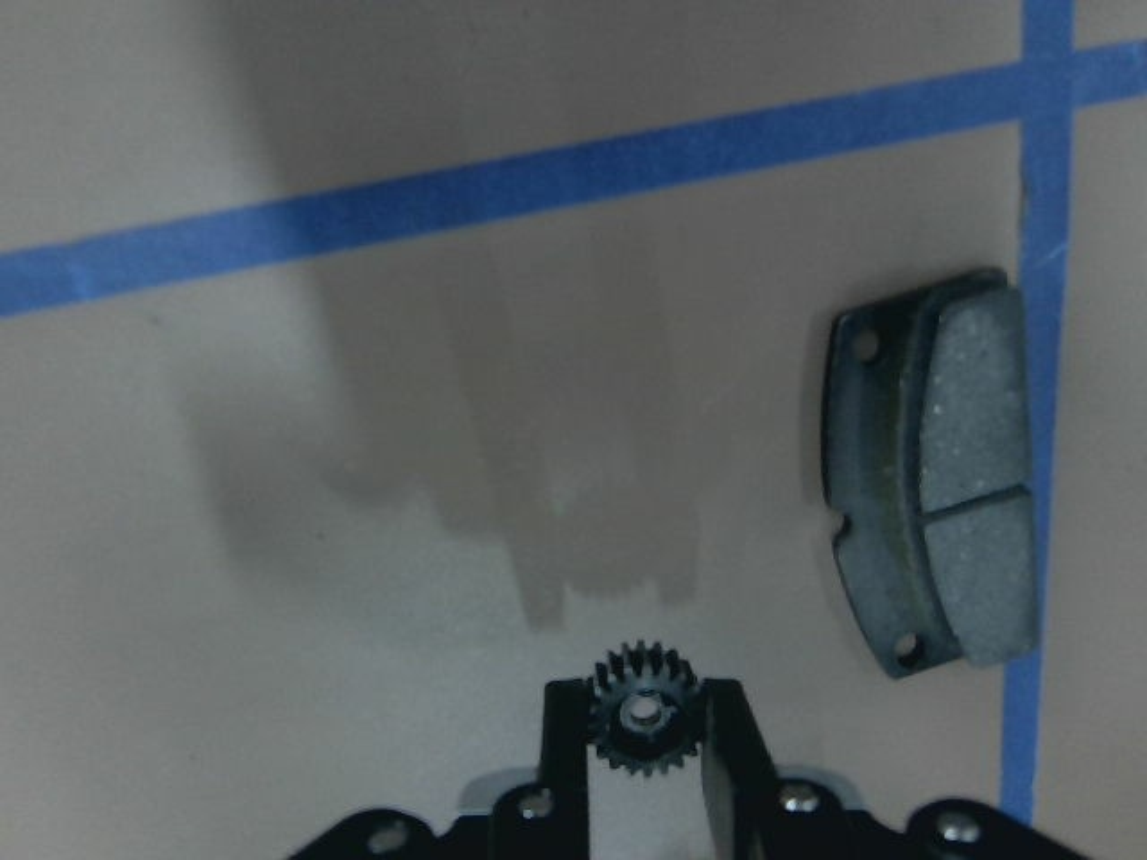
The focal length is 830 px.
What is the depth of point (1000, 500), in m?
0.169
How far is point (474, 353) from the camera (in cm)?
15.1
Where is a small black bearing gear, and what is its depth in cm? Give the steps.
Position in the image: (647, 715)
Endpoints: (646, 645), (646, 774)
Apparent size = 774 - 645 = 129 px
Real size: about 2.3 cm
Depth = focal length * real size / apparent size = 830 * 2.3 / 129 = 14.8 cm
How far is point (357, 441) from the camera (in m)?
0.153
